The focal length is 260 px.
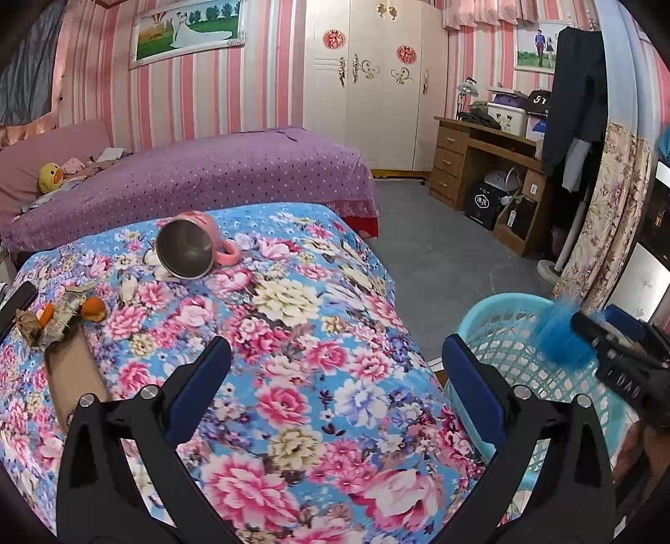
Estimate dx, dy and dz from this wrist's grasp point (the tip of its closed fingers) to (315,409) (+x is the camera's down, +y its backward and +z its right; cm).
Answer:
(6.7, -3.2, -1.3)

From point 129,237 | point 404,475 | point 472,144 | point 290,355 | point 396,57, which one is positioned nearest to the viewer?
point 404,475

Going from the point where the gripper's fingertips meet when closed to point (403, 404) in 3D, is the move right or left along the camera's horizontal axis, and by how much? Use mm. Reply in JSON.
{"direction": "right", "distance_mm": 51}

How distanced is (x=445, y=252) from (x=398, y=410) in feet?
4.42

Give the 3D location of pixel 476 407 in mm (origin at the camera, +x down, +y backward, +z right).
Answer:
(50, -72, 50)

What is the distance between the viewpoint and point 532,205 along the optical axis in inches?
48.24

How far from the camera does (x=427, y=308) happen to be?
98.6 centimetres

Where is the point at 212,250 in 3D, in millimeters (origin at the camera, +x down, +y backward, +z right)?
(-18, -277, -142)

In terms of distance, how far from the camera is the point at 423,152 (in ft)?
8.28

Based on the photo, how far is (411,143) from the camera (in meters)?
2.44

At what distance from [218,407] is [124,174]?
55.02 inches

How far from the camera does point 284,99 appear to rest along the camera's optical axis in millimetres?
2369

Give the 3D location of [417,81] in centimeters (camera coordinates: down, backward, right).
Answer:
(-190.2, -207.0, 85.4)

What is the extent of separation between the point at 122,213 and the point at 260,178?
0.60m

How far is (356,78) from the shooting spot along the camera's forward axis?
6.314ft

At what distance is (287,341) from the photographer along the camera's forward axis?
0.22 meters

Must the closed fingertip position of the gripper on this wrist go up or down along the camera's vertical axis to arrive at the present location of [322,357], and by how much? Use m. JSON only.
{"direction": "down", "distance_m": 0.040}

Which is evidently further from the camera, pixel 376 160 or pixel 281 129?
pixel 376 160

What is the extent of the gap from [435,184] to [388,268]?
4.368 ft

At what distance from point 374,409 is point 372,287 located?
150 mm

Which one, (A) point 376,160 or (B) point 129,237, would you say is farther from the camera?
(A) point 376,160

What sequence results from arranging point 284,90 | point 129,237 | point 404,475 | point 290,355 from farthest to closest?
point 284,90 → point 129,237 → point 290,355 → point 404,475

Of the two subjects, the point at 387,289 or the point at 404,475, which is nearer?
the point at 404,475

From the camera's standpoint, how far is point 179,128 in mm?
2144

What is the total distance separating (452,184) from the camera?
191.8 centimetres

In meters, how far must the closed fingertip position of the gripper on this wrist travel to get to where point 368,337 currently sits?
0.10

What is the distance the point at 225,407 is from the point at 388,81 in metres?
2.72
